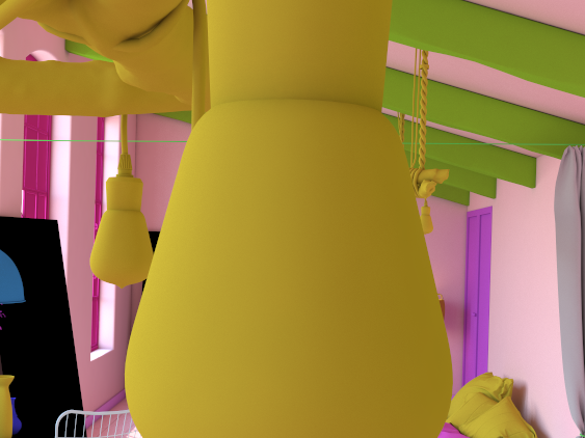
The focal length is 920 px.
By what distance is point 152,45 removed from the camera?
0.69 metres

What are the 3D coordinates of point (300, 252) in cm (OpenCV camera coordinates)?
(0, 1, 25)

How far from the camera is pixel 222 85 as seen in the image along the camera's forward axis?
0.28 meters

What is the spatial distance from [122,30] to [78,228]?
9.02 metres

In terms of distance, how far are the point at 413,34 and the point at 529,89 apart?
175 centimetres

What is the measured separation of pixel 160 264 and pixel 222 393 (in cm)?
5

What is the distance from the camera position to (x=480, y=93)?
22.1 feet

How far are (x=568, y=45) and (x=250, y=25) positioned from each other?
15.5 ft

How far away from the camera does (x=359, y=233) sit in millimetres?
252

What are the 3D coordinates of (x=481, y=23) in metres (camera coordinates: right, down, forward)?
(0.96, -0.99, 4.71)

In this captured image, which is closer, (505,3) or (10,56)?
(505,3)

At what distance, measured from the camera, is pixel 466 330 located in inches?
482

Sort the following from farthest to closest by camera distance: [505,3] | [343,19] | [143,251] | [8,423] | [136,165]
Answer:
[136,165] → [8,423] → [505,3] → [143,251] → [343,19]

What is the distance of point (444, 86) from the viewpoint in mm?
6730

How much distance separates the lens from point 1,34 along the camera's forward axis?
7078 mm

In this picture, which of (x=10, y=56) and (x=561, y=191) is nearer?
(x=561, y=191)

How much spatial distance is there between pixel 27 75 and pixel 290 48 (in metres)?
1.16

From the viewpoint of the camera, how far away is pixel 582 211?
21.2ft

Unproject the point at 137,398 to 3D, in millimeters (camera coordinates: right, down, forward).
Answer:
(-44, 51, 261)

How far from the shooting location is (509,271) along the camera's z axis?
31.7 ft

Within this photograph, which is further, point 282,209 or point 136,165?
point 136,165

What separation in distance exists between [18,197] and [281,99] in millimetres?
7550

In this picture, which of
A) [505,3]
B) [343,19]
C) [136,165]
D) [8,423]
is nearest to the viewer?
[343,19]
